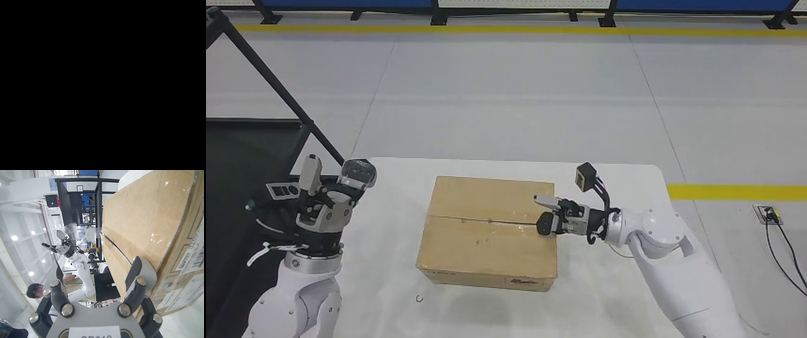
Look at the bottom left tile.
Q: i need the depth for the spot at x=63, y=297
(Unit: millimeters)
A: It's about 66 mm away.
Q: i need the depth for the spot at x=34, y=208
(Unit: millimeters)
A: It's about 4016 mm away.
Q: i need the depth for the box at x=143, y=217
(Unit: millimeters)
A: It's about 99 mm away.
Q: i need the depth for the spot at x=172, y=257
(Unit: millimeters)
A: It's about 74 mm away.
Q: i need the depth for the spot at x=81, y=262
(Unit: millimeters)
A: It's about 505 mm away.
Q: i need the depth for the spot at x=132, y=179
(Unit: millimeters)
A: It's about 342 mm away.
